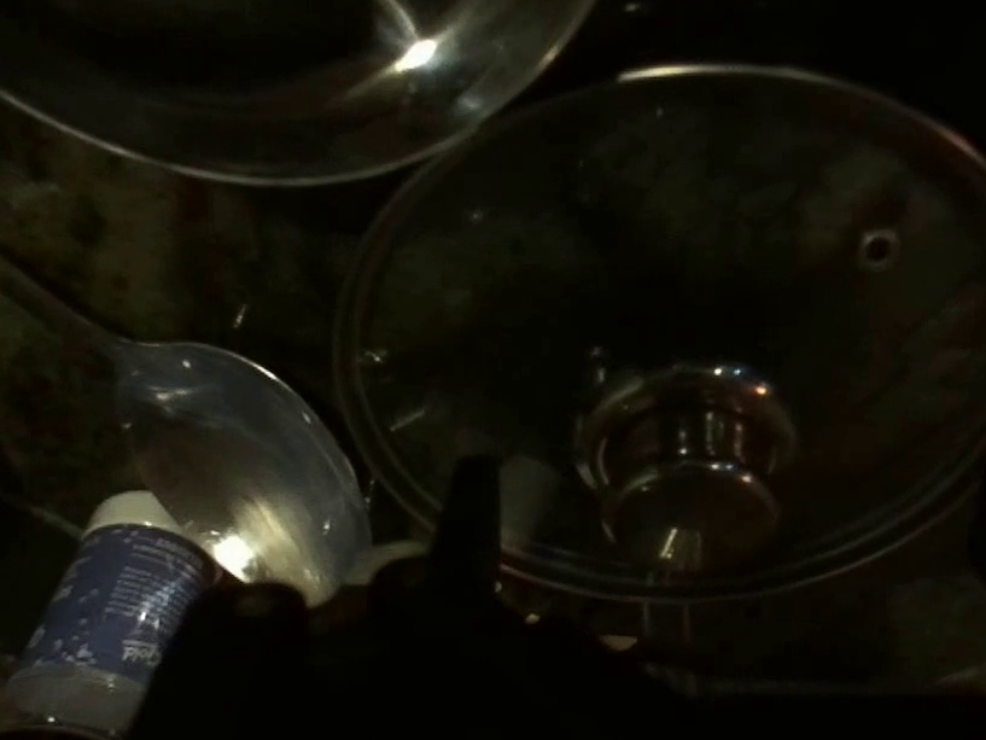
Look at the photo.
<question>The metal knob at 688,442 width? Tell me briefly.</question>
<answer>About 5.2 cm across.</answer>
<question>whats closer to the camera the ladle at 248,466 or the metal knob at 688,442
Answer in a sentence.</question>
<answer>The nearer one is the metal knob.</answer>
<question>For this image, determine the depth of the blue-labelled bottle at 114,601. Answer in a sentence.</question>
<answer>The blue-labelled bottle at 114,601 sits about 25.9 cm away.</answer>
